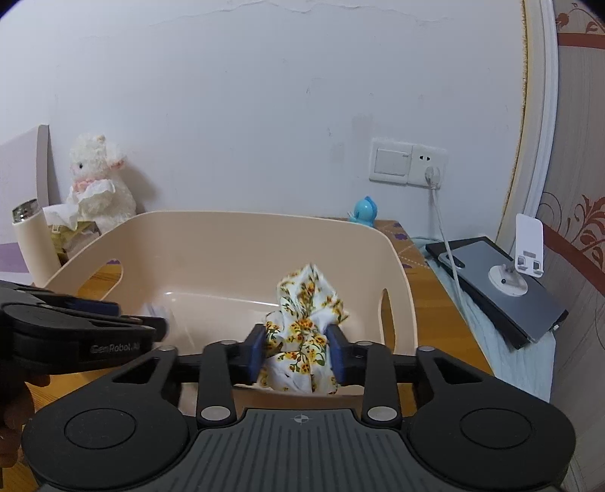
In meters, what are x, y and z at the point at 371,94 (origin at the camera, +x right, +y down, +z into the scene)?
(0.138, -0.339, 0.472)

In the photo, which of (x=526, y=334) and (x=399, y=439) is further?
(x=526, y=334)

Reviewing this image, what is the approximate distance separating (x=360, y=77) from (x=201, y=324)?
1.689 ft

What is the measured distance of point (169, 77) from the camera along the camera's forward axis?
42.8 cm

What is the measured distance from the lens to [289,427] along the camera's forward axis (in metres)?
0.053

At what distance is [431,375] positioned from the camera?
0.234 feet

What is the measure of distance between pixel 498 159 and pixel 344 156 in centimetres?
39.9

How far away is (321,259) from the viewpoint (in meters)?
0.310

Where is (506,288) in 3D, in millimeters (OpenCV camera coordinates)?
(409, 43, 455)

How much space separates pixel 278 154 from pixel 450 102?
394 millimetres

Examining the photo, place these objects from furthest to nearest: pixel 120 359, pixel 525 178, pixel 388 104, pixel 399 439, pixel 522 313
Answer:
pixel 525 178
pixel 388 104
pixel 522 313
pixel 120 359
pixel 399 439

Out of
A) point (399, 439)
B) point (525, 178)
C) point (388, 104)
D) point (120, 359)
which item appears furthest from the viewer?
point (525, 178)

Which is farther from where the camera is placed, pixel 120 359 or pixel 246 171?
pixel 246 171

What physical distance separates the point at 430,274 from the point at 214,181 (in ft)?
1.505

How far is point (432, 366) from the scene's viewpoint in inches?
3.02

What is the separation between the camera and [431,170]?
0.542 meters

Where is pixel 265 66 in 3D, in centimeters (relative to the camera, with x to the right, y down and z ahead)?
(-6.9, -38.1, 43.6)

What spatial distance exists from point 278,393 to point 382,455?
78mm

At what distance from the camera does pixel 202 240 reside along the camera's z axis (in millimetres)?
320

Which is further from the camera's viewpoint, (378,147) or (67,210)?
(378,147)

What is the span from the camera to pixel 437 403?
2.27 inches

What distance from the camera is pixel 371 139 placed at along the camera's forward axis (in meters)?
0.523

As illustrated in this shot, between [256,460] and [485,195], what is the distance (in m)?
0.754
